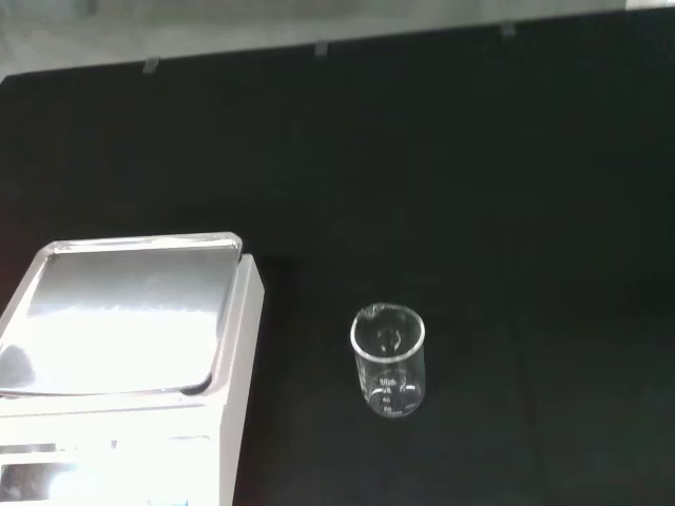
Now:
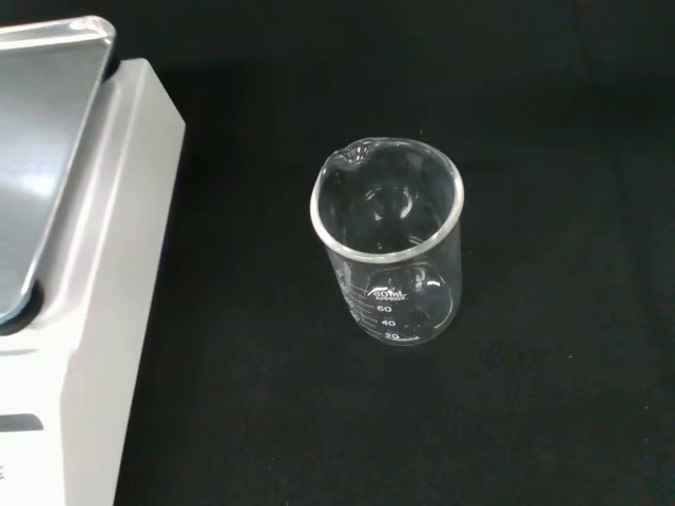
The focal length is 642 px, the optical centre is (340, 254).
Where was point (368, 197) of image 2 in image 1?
[378, 335]
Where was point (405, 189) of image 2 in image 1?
[397, 332]
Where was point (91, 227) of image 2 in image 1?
[230, 343]
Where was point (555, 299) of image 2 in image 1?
[475, 395]
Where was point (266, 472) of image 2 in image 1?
[316, 483]
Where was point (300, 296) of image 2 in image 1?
[334, 389]
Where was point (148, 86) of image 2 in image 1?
[252, 268]
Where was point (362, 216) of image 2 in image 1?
[375, 345]
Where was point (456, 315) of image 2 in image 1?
[422, 402]
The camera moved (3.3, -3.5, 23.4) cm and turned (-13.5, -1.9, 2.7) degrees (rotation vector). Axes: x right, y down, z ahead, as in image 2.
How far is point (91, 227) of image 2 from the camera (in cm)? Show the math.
Same point in image 1: (230, 343)
Lens distortion: small
Corrected for the turn = (230, 343) rotated by (13.5, 1.9, -2.7) degrees = (253, 195)
Parallax in x = 253 - 91 = 162 px
Pixels from centre = 253 - 340 = -87 px
Depth = (focal length * move right - pixels from centre * move ahead) / parallax = (642 * 3.3 - (-87) * 23.4) / 162 = (2118.6 - (-2035.8)) / 162 = 4154.4 / 162 = 25.6 cm
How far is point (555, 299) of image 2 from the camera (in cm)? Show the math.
Same point in image 1: (475, 395)
Lens distortion: small
Corrected for the turn = (475, 395) rotated by (13.5, 1.9, -2.7) degrees = (497, 235)
Parallax in y = 235 - 299 = -64 px
Pixels from centre = 235 - 254 = -19 px
Depth = (focal length * move down - pixels from centre * move ahead) / parallax = (642 * (-3.5) - (-19) * 23.4) / (-64) = (-2247 - (-444.6)) / (-64) = -1802.4 / (-64) = 28.2 cm
